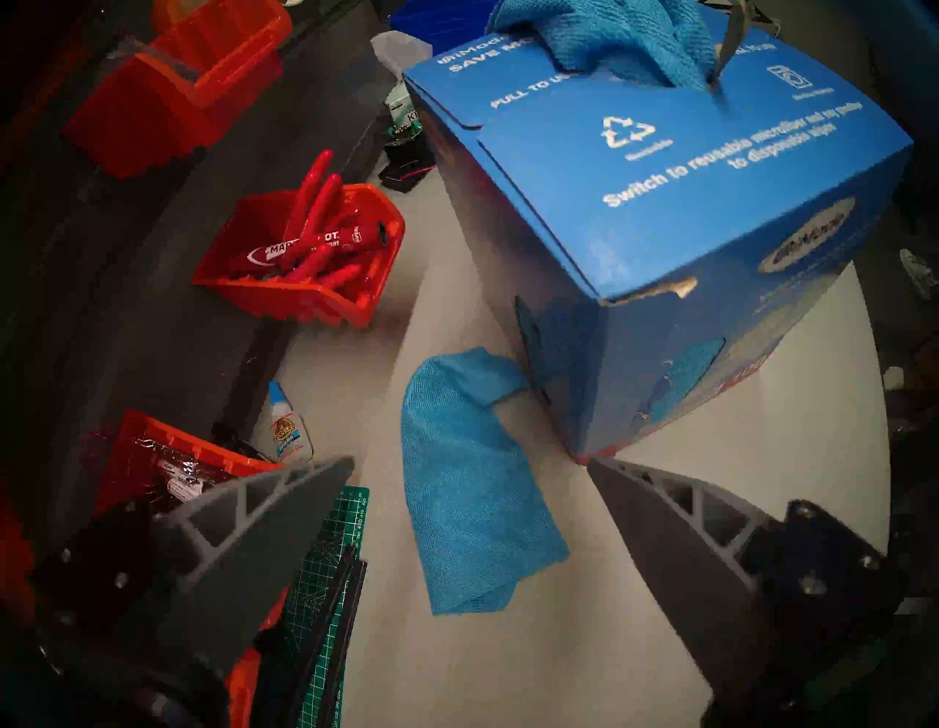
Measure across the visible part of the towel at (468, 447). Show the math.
Real size ≈ 22.1 cm
Edges: (446, 354), (506, 605)
Size in pixels = √((506 - 446)² + (605 - 354)²) = 258 px
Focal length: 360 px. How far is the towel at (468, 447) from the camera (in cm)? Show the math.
Depth = focal length × real size / size in pixels = 360 × 22.1 / 258 = 30.8 cm
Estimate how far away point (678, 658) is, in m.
0.214
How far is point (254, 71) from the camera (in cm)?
17.4
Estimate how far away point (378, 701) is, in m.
0.248
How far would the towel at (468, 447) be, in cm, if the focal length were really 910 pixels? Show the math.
Depth = focal length × real size / size in pixels = 910 × 22.1 / 258 = 77.9 cm
